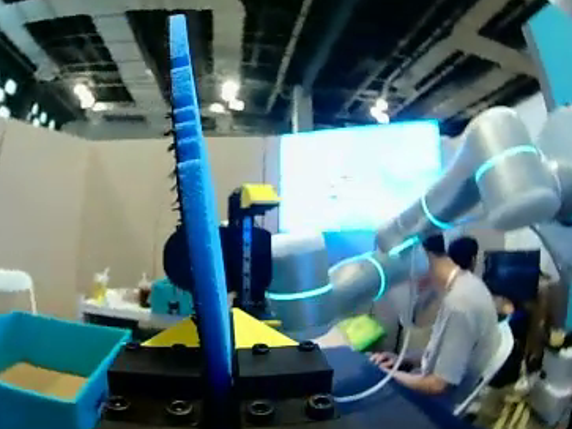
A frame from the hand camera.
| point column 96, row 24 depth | 4.2 meters. |
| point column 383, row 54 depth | 5.6 meters. |
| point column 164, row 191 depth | 2.4 meters. |
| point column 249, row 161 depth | 2.4 meters. |
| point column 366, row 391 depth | 0.7 meters. |
